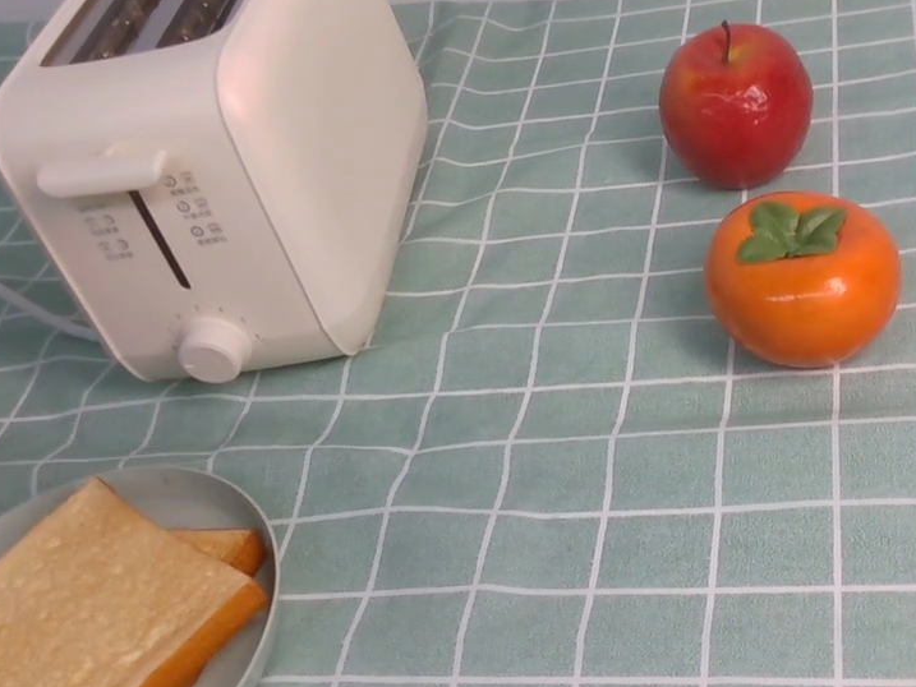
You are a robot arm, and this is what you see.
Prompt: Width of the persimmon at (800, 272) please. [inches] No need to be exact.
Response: Best guess: 3 in.

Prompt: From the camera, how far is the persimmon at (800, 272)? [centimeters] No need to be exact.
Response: Around 48 cm.

